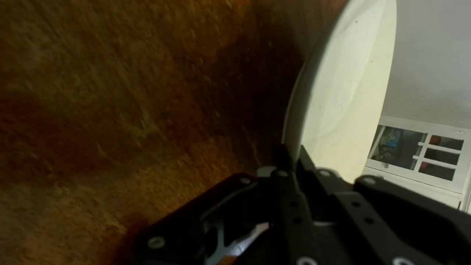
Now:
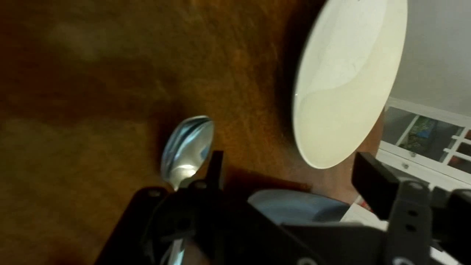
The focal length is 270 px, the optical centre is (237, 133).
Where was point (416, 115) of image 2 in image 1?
[383, 126]
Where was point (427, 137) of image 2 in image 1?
[395, 146]
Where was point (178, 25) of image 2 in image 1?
[125, 143]
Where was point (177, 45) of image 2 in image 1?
[126, 164]
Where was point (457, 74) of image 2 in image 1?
[414, 85]
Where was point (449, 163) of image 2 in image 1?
[419, 170]
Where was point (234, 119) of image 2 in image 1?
hidden
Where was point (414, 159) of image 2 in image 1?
[388, 170]
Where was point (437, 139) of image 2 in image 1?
[405, 147]
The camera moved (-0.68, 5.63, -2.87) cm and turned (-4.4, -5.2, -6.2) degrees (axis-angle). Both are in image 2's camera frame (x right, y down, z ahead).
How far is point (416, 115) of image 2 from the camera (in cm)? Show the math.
In image 1: (383, 126)
Lens distortion: small
Corrected for the turn = (383, 126) rotated by (4.4, 5.2, 6.2) degrees = (418, 122)
Disparity in y = 122 - 115 = 7 px, too small to triangulate
Depth by eye ≈ 212.3 cm
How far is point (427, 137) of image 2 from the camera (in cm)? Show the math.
In image 1: (395, 146)
Lens distortion: small
Corrected for the turn = (395, 146) rotated by (4.4, 5.2, 6.2) degrees = (428, 145)
Disparity in y = 145 - 137 = 8 px, too small to triangulate
Depth by eye ≈ 200.0 cm
